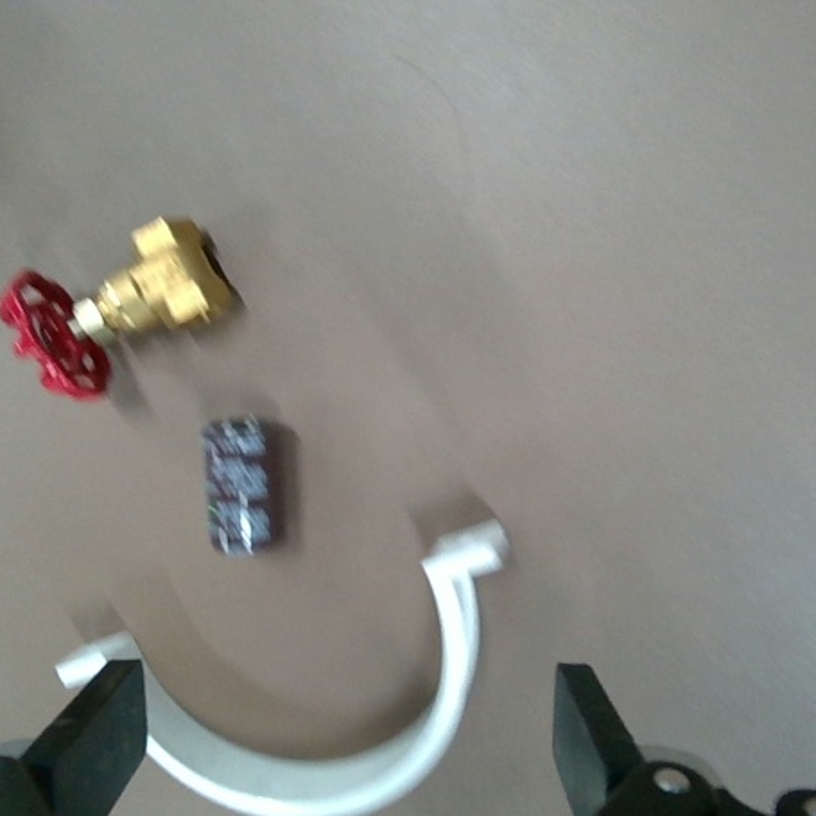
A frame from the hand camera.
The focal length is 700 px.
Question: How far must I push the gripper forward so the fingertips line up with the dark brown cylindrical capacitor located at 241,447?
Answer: 9.1 cm

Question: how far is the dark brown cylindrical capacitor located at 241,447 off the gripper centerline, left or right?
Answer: Left: 4.5 cm

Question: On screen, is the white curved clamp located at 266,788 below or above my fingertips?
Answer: Below

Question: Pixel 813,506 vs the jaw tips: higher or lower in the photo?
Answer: Higher

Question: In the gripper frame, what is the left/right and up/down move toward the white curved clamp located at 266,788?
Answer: Left: 4.3 cm, then down: 9.4 cm

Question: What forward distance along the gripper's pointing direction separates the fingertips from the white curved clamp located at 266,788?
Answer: 11.5 cm

